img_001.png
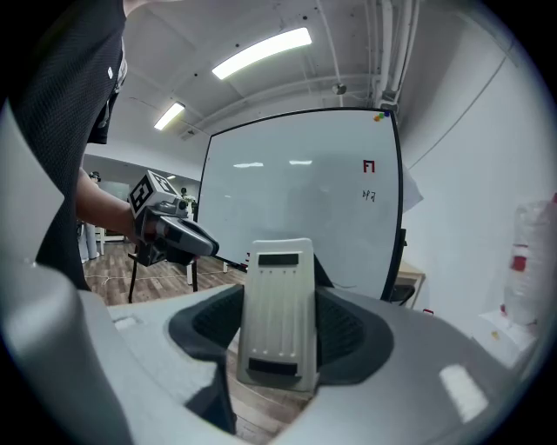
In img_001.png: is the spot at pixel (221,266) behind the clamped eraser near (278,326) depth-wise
yes
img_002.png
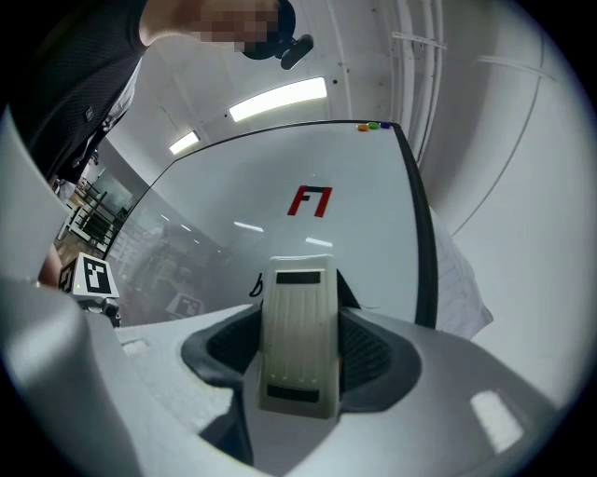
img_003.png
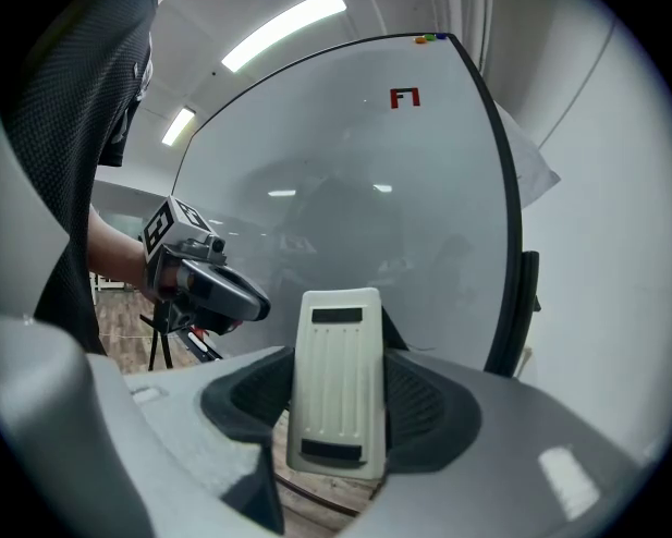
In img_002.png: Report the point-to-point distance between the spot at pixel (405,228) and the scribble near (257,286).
0.167 m
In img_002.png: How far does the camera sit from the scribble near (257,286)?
0.134 m
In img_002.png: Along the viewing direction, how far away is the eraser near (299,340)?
0.075 m
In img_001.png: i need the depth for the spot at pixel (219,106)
2.119 m
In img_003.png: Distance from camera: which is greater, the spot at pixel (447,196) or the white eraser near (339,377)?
the spot at pixel (447,196)
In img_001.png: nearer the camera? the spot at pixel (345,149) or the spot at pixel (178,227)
the spot at pixel (178,227)
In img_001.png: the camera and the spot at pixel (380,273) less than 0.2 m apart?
no
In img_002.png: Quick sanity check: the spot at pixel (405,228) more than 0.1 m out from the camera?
yes
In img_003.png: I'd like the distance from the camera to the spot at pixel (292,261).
0.260 m
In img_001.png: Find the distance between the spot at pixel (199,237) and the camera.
0.189 m
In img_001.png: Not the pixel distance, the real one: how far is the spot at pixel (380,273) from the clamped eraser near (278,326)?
0.608 m
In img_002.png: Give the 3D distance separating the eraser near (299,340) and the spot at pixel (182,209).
0.370 m
